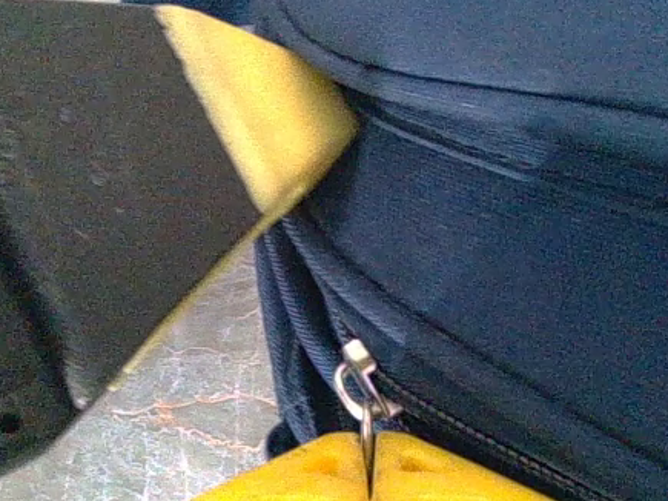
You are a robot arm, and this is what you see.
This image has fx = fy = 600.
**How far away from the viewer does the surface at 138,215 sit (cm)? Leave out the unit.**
8.4

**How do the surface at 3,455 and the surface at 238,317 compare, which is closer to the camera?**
surface at 3,455

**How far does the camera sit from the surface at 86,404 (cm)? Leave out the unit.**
8.2

